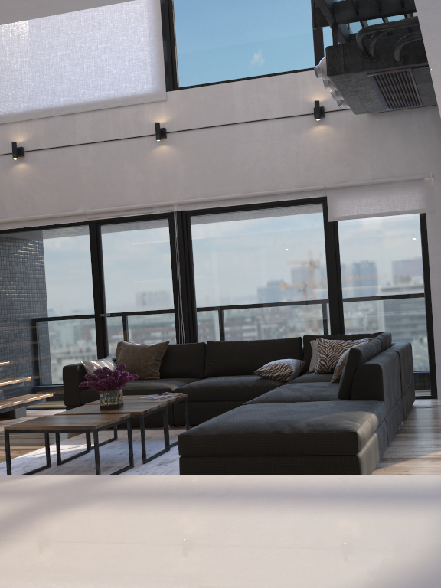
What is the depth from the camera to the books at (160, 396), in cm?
520.9
